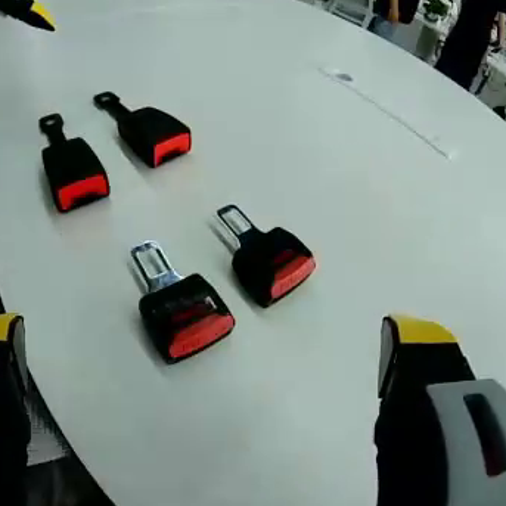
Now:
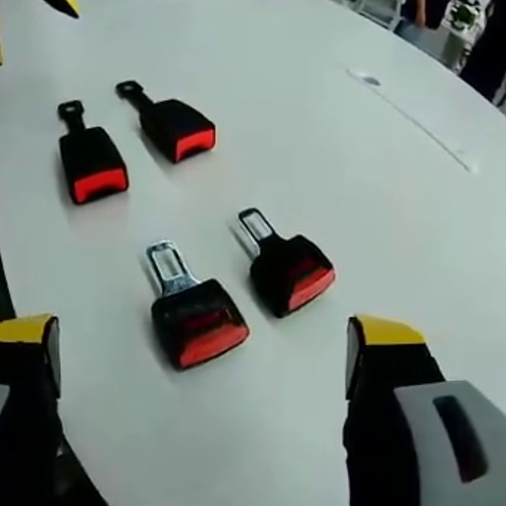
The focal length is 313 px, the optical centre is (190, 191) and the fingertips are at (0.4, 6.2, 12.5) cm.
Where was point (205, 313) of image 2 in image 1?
[191, 307]
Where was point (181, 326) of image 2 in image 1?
[169, 320]
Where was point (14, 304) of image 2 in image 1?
[5, 310]
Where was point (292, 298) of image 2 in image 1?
[274, 287]
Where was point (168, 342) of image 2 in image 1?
[158, 337]
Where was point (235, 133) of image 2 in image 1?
[211, 134]
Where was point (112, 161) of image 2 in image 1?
[94, 169]
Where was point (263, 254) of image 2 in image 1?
[243, 247]
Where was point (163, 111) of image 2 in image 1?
[139, 119]
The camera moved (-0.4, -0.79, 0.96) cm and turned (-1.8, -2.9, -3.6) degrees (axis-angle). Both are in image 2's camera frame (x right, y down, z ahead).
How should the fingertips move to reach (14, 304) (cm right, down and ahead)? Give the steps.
Same point in image 1: (5, 310)
Lens distortion: large, but it has little effect on this depth
Corrected for the turn = (5, 310) rotated by (1.8, 2.9, 3.6) degrees = (21, 285)
Parallax in y = 285 - 304 = -19 px
Pixels from centre = 285 - 191 = 94 px
Depth = (focal length * move down - pixels from centre * move ahead) / parallax = (313 * (-0.79) - 94 * 0.96) / (-19) = (-247.27 - 90.24) / (-19) = -337.51 / (-19) = 17.8 cm
Right of the camera: about -12.0 cm
Down from the camera: about 7.7 cm
From the fingertips = (right, down, depth) - fingertips = (-12.0, 7.7, 17.8) - (0.4, 6.2, 12.5) = (-12.4, 1.5, 5.3) cm
Between the fingers? no
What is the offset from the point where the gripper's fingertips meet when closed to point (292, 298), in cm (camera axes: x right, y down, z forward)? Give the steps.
Same point in image 1: (274, 287)
Lens distortion: too large to triangulate
Estimated depth: about 19.7 cm
Right of the camera: about 7.0 cm
Down from the camera: about 7.4 cm
From the fingertips = (right, down, depth) - fingertips = (7.0, 7.4, 19.7) - (0.4, 6.2, 12.5) = (6.6, 1.2, 7.2) cm
Between the fingers? no
